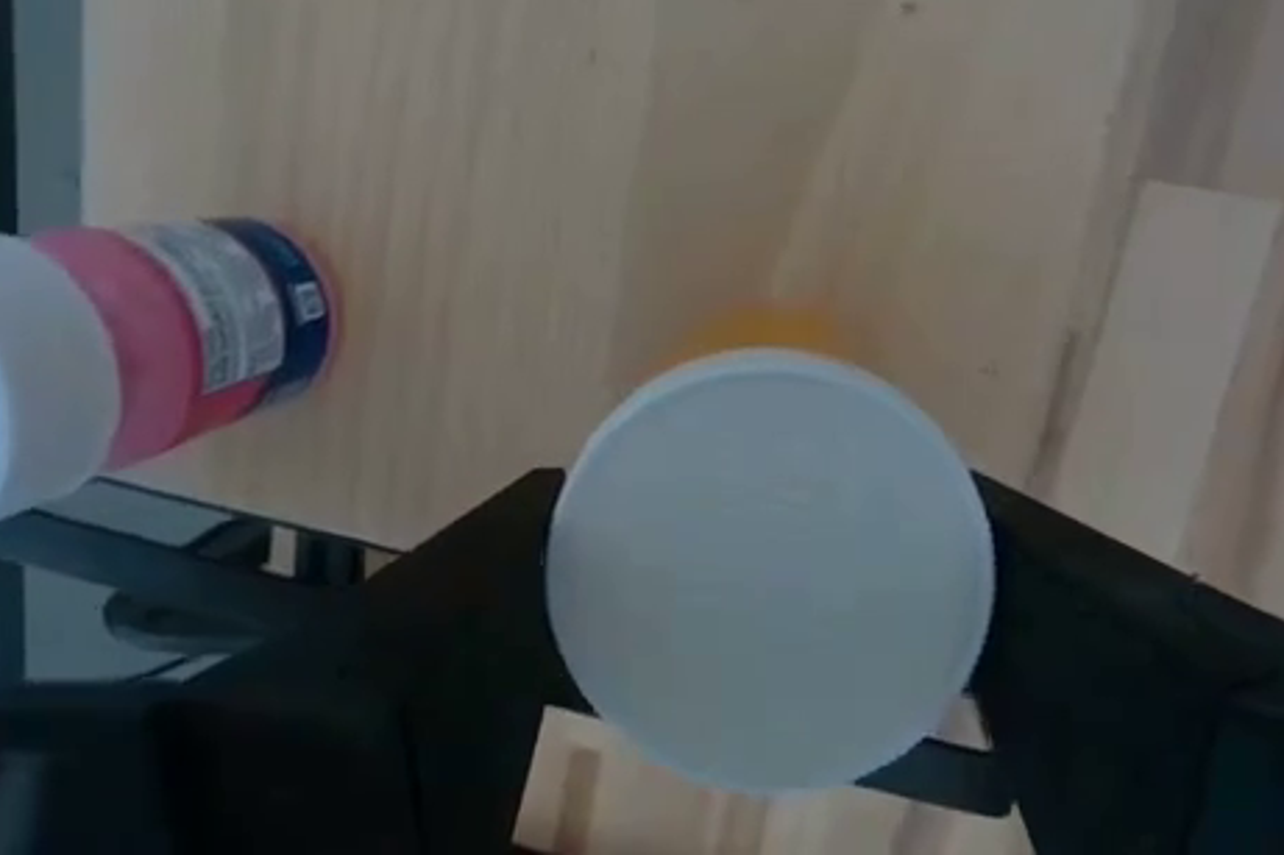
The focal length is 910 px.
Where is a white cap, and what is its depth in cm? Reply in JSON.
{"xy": [767, 561], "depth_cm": 8.6}
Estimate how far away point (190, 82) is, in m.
0.176
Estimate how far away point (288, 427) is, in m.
0.188
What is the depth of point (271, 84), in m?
0.173
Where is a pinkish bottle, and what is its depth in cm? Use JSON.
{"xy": [68, 369], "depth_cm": 11.5}
